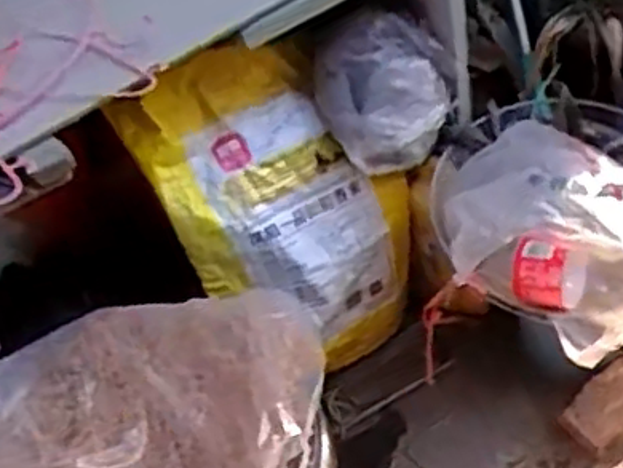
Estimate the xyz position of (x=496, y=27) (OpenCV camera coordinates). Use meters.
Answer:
(0.361, -0.401, 1.740)

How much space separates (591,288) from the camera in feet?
3.91

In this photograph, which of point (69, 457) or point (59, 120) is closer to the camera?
point (69, 457)

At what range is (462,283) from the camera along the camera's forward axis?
1.23m

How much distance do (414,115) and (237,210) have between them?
0.31m

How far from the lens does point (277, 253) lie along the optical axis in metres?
1.38

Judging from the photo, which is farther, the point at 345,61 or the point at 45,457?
the point at 345,61

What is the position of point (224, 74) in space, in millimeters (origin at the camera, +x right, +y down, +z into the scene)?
(-128, -243, 1444)

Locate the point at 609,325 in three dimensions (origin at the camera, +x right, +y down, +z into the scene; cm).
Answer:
(40.5, 12.2, 116.0)

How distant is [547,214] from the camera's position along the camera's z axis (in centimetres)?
114.2

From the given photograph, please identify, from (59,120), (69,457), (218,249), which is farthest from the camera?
(218,249)

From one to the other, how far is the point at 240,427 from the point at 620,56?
37.22 inches

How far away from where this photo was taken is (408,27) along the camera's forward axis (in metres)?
1.38

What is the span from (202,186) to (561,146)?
52.0cm

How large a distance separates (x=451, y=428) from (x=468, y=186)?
16.47 inches

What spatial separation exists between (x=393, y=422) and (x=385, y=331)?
16.2 centimetres

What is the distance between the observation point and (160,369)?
43.69 inches

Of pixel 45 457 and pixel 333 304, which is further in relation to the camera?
pixel 333 304

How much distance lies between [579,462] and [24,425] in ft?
2.65

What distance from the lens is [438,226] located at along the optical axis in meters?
1.42

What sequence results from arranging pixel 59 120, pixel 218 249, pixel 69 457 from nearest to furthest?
pixel 69 457
pixel 59 120
pixel 218 249

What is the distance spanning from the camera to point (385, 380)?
5.049 ft

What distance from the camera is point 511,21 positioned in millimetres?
1739
